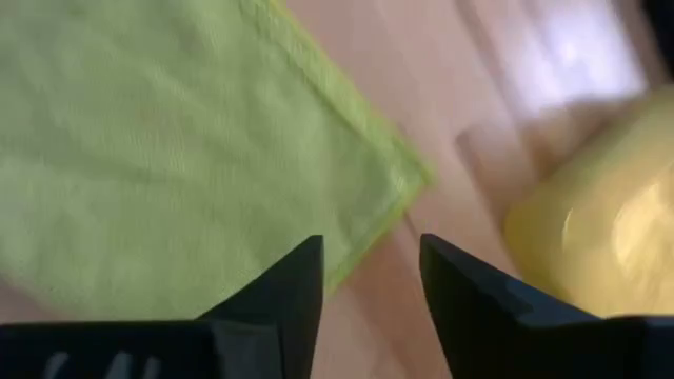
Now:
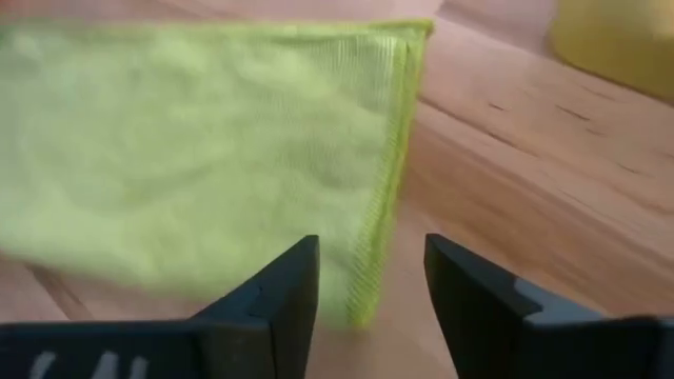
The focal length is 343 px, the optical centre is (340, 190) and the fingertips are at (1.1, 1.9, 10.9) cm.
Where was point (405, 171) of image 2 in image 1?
[358, 266]
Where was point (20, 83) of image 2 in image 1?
out of view
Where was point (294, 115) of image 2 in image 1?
[281, 186]
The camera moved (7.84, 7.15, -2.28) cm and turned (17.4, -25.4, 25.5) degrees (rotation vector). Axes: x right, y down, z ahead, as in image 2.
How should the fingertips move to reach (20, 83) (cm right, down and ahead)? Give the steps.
Match in image 1: out of view, so can't triangulate
Depth by eye ≈ 22.2 cm
Right of the camera ≈ -21.0 cm
Down from the camera ≈ -7.0 cm
From the fingertips = (right, down, depth) - fingertips = (-21.0, -7.0, 22.2) - (1.1, 1.9, 10.9) = (-22.1, -8.9, 11.3) cm
Would closing now pinch that exact spot? no
